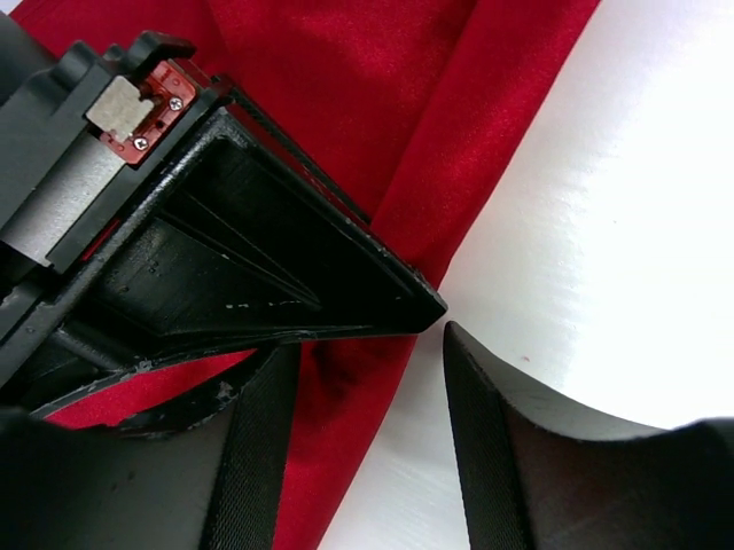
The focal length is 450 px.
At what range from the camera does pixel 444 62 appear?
0.481ft

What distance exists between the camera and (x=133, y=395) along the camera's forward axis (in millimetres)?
193

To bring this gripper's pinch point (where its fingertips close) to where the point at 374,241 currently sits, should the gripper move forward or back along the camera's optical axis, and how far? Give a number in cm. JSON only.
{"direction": "back", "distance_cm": 3.7}

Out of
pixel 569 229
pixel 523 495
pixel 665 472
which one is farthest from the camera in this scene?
pixel 569 229

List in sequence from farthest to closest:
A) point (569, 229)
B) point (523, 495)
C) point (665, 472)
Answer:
point (569, 229)
point (523, 495)
point (665, 472)

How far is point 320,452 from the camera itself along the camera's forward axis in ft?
0.531

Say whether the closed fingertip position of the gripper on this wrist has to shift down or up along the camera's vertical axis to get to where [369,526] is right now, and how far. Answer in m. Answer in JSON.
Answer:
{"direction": "down", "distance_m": 0.076}

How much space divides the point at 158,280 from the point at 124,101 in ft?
0.136

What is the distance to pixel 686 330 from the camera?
131 mm

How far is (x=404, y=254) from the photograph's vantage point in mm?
152

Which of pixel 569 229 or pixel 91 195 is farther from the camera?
pixel 569 229

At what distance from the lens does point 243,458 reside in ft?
0.296

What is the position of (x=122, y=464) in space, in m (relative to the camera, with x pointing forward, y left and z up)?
(0.048, 0.027, -0.020)

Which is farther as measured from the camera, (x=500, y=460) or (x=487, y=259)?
(x=487, y=259)

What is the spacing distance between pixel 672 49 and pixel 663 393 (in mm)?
100

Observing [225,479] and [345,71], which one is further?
[345,71]

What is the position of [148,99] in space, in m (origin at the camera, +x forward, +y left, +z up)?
(0.076, 0.039, 0.031)

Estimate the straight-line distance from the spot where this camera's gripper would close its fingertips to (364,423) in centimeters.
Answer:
3.4

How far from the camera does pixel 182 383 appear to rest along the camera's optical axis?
18.8cm

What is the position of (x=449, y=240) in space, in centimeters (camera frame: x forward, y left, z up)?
(14.8, -2.5, 1.2)

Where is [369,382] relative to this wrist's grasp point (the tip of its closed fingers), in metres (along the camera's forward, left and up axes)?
(0.006, 0.000, -0.018)

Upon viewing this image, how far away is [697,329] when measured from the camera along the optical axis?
13.0cm

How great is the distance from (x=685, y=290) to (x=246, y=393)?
12.5 centimetres

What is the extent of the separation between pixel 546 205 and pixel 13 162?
132mm

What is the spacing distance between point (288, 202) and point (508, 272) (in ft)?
0.260

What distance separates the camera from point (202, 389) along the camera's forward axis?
0.095m

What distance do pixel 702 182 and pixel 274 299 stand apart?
0.123 metres
